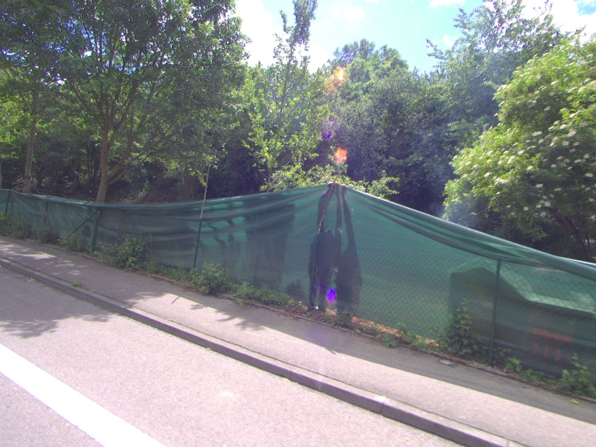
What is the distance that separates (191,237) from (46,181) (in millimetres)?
31905

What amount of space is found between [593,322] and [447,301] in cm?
159

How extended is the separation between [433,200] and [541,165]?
14519 millimetres

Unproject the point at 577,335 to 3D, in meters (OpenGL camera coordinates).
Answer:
(3.23, -1.24, -4.02)

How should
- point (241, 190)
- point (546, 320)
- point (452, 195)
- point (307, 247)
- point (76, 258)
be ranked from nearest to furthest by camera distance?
point (546, 320) → point (307, 247) → point (76, 258) → point (452, 195) → point (241, 190)

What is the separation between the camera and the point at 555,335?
4164mm

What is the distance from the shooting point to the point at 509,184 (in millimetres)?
7675

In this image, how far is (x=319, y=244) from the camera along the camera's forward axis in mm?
5978

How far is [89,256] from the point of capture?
976 centimetres

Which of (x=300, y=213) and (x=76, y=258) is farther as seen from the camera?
(x=76, y=258)

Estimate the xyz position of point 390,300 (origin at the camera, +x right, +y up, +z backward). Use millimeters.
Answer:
(1351, -1076, -5234)

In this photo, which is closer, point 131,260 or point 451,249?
point 451,249

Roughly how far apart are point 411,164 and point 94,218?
1321cm

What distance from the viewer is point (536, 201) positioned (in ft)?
25.5

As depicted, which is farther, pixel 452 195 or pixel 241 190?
pixel 241 190

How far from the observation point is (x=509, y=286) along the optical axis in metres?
4.46

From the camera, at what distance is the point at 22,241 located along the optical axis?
11421 mm

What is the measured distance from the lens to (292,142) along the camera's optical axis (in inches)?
358

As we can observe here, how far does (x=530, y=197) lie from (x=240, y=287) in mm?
6543

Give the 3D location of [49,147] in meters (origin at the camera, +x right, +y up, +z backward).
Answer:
(-16.91, 4.99, -26.37)

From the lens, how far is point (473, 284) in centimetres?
467

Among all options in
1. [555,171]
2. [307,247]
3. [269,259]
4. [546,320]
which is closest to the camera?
[546,320]

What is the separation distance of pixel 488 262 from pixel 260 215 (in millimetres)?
3852
